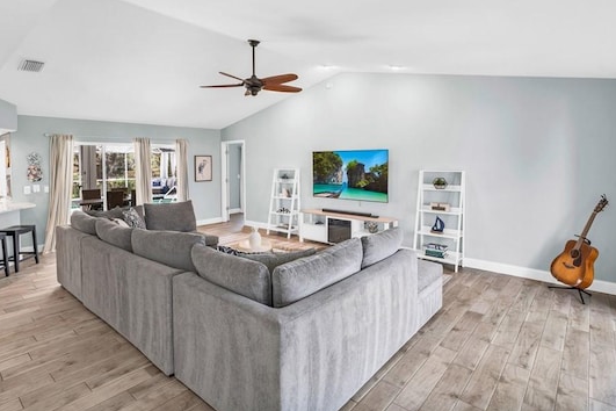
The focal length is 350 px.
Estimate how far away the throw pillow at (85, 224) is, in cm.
409.8
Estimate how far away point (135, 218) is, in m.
4.90
